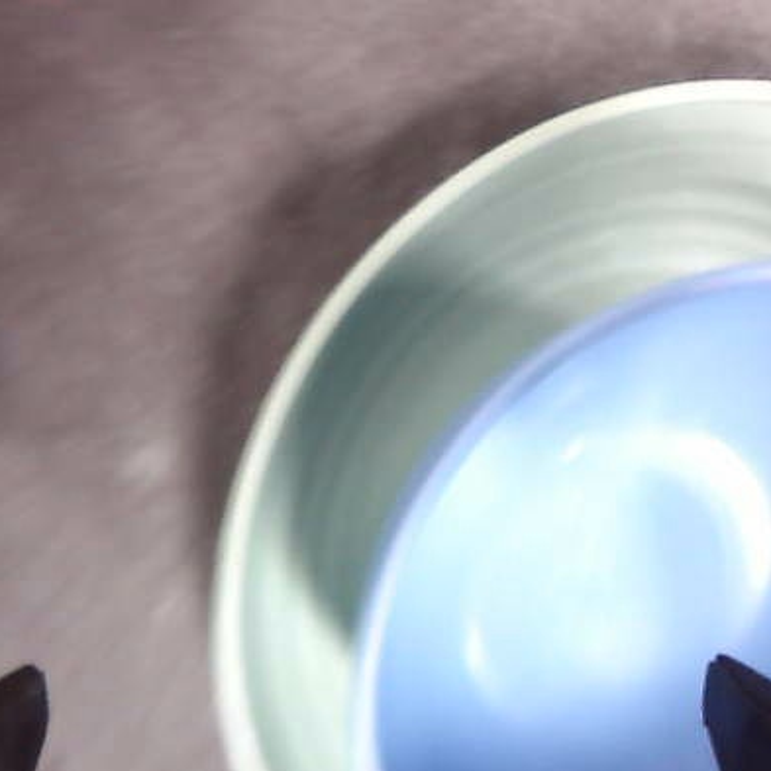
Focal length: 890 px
Gripper should avoid the plate at (385, 391). Up or down in the image? Format: JSON -> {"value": "down"}
In terms of the image's left and right, which way does the plate at (385, 391) go to reach the bowl at (620, 648)? Format: JSON -> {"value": "right"}
Picture-wise, does getting the plate at (385, 391) to the bowl at (620, 648) require moving it down or up? Format: JSON -> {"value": "down"}
